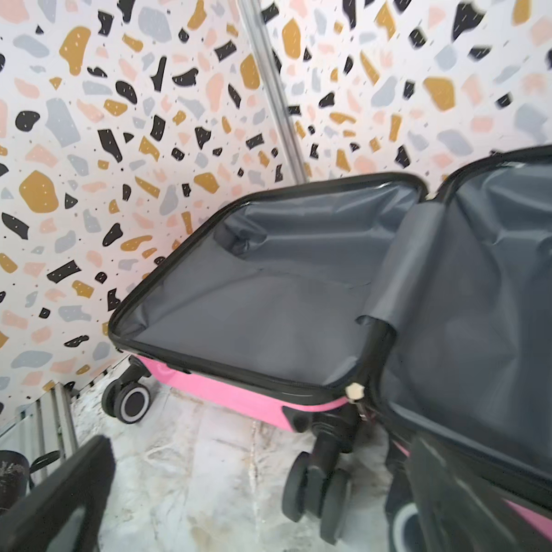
1. Tell me whether the black wheel seen at (293, 489) is left or right of the end effector.
right
2. Robot, how far up or down in your own frame do you need to shift to line up with the black wheel seen at (293, 489)?
down: 19.6 cm
3. Would the gripper still be short of the black wheel seen at (293, 489) after advancing 5.4 cm in the direction it points?
yes
